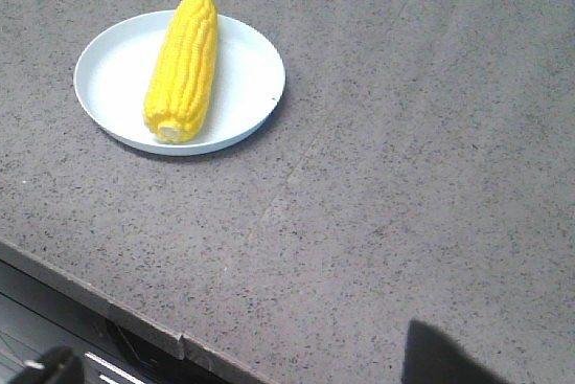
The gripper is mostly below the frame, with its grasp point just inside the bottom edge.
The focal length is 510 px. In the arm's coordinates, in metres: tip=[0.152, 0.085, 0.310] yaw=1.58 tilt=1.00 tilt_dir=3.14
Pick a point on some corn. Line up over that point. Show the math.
Corn: at (179, 94)
Where the gripper would land: below the image
Offset right in the image ≈ -0.045 m
Offset up in the image ≈ 0.286 m
Image right, in the arm's axes = (cos(yaw), sin(yaw)) = (cos(1.58), sin(1.58)) = (-0.009, 1.000)
Image up, in the arm's axes = (-sin(yaw), cos(yaw)) = (-1.000, -0.009)
Move = offset right · image right + offset up · image up = -0.045 · (-0.009, 1.000) + 0.286 · (-1.000, -0.009) = (-0.286, -0.048) m
Target = tip + move = (0.152, 0.085) + (-0.286, -0.048) = (-0.134, 0.037) m
Distance to move = √((-0.286)² + (-0.048)²) = 0.290 m
Lined up before the move (within 0.02 m)? 0.290 ≥ 0.02, so no
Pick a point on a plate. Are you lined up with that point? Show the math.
Plate: at (116, 65)
Where the gripper would land: below the image
Offset right in the image ≈ -0.113 m
Offset up in the image ≈ 0.374 m
Image right, in the arm's axes = (cos(yaw), sin(yaw)) = (cos(1.58), sin(1.58)) = (-0.009, 1.000)
Image up, in the arm's axes = (-sin(yaw), cos(yaw)) = (-1.000, -0.009)
Move = offset right · image right + offset up · image up = -0.113 · (-0.009, 1.000) + 0.374 · (-1.000, -0.009) = (-0.373, -0.116) m
Target = tip + move = (0.152, 0.085) + (-0.373, -0.116) = (-0.221, -0.031) m
Distance to move = √((-0.373)² + (-0.116)²) = 0.391 m
Lined up (within 0.02 m)? 0.391 ≥ 0.02, so no
